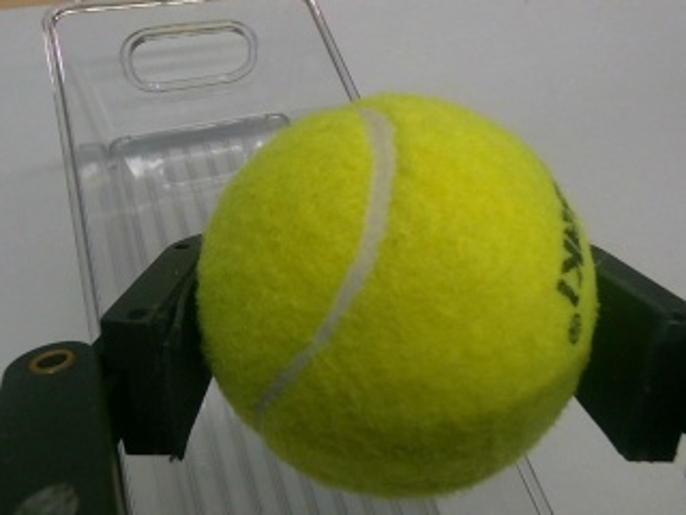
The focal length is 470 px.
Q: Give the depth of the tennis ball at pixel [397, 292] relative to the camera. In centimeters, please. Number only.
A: 5.0
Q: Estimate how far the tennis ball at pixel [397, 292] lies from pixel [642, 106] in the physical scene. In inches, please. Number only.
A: 13.4
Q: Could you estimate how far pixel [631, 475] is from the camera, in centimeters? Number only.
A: 20.6
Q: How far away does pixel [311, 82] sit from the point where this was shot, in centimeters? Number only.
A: 26.9
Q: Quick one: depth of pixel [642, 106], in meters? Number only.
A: 0.310
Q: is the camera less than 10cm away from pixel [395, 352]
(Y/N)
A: Y.
